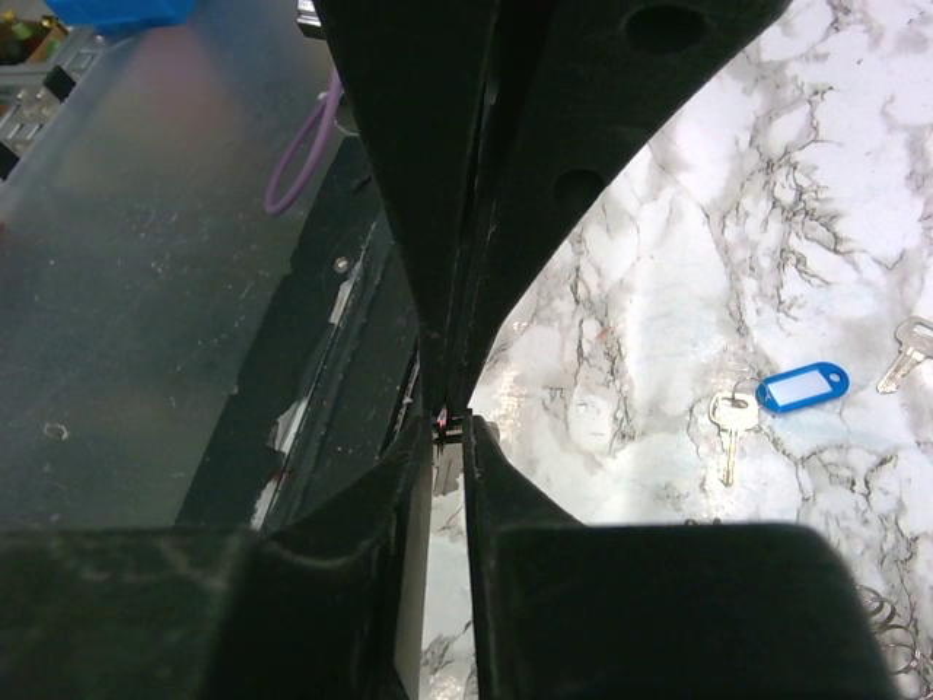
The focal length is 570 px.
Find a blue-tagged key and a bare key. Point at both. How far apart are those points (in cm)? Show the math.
Blue-tagged key: at (795, 388), depth ≈ 31.4 cm
Bare key: at (911, 350), depth ≈ 31.2 cm
Difference in the image plane ≈ 6.7 cm
Depth difference = 31.4 − 31.2 = 0.2 cm
Total distance = √(difference in the image plane² + depth difference²) = √(6.7² + 0.2²) = 6.7 cm
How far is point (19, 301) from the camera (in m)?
0.500
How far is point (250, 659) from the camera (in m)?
0.038
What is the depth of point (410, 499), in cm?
9.6
